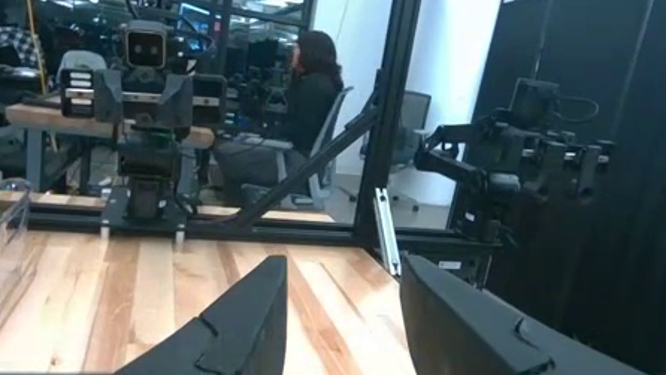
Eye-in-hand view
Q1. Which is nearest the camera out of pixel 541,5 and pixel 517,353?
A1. Pixel 517,353 sits closer.

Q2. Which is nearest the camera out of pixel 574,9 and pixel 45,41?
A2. Pixel 574,9 sits closer.

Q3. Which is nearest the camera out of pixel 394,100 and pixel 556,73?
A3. Pixel 394,100 sits closer.

